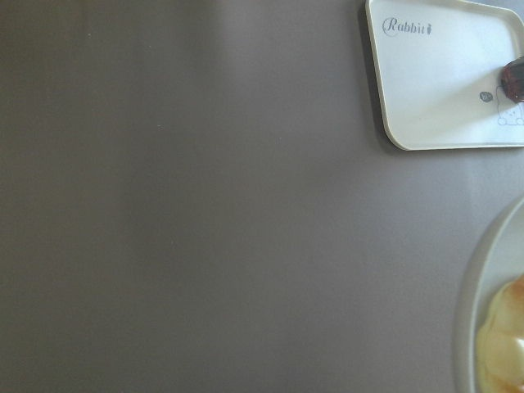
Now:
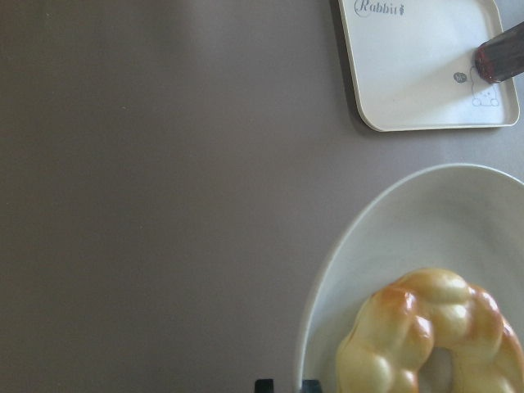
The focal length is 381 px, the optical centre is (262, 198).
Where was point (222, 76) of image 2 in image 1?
[253, 95]
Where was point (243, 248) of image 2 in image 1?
[270, 264]
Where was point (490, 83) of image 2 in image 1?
[515, 102]
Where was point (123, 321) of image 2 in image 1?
[154, 333]
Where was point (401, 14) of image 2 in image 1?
[428, 33]
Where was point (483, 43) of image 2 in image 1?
[509, 63]
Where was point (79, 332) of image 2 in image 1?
[112, 343]
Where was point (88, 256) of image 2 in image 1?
[122, 270]
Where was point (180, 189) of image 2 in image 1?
[211, 205]
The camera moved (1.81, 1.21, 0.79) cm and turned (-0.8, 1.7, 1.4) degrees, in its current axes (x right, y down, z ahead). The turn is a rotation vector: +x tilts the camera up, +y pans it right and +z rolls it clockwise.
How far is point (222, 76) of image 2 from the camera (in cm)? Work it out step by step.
Same point in image 1: (253, 95)
Lens distortion: small
Without the rotation = (253, 95) rotated by (0.8, -1.7, -1.4) degrees = (239, 90)
Shift in x = 239 - 222 = 17 px
Pixels from centre = 239 - 262 = -23 px
Depth = (focal length * move right - pixels from centre * move ahead) / shift = (381 * 1.81 - (-23) * 0.79) / 17 = (689.61 - (-18.17)) / 17 = 707.78 / 17 = 41.6 cm
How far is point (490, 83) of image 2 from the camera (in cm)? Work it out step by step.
Same point in image 1: (515, 102)
Lens distortion: small
Without the rotation = (515, 102) rotated by (0.8, -1.7, -1.4) degrees = (497, 92)
Shift in y = 92 - 83 = 9 px, too small to triangulate
Estimated depth: about 58.4 cm
